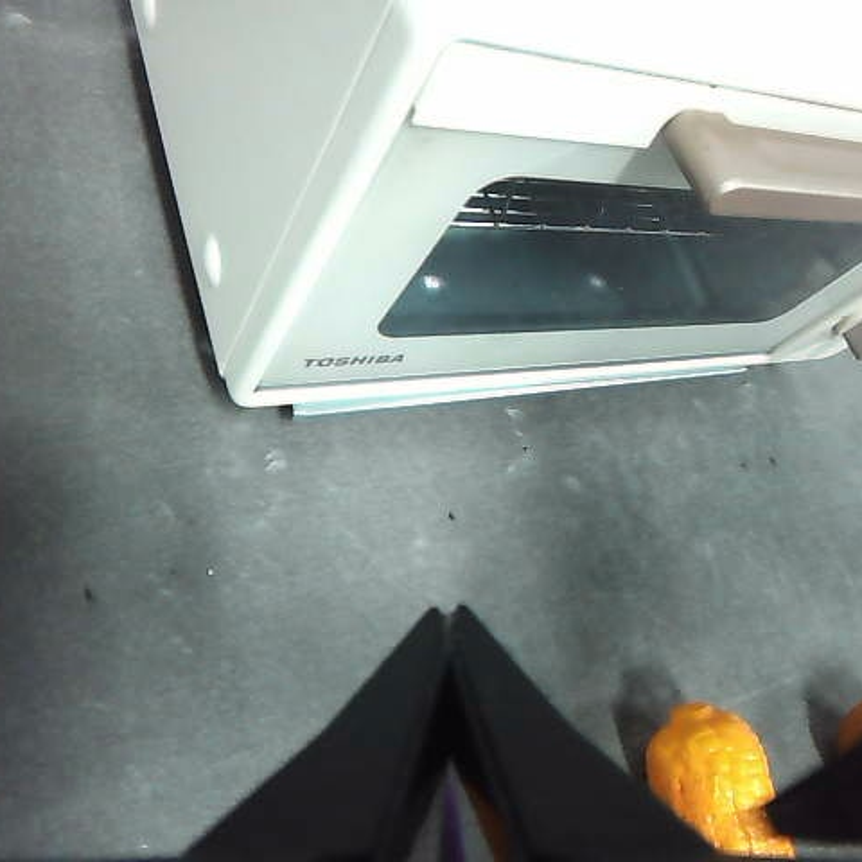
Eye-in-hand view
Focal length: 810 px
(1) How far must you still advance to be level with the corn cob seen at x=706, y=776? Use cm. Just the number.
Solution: 14
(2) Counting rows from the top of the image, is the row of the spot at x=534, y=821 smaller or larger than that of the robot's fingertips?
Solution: larger
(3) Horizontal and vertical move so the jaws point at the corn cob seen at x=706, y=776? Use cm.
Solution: 10 to the right, 16 down
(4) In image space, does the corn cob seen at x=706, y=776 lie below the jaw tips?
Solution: yes
